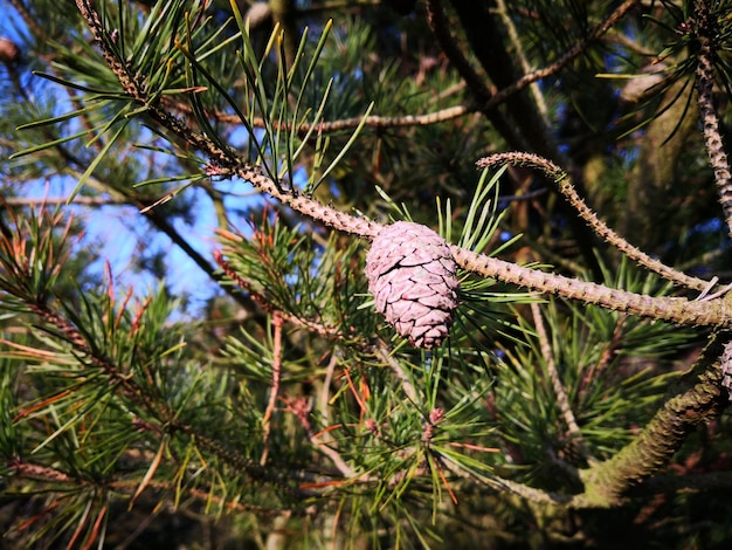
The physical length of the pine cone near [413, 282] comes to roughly 1.7 inches.
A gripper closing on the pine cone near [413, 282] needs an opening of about 1.2 inches.
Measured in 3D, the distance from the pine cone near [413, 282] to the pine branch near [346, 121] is 6.8 inches.
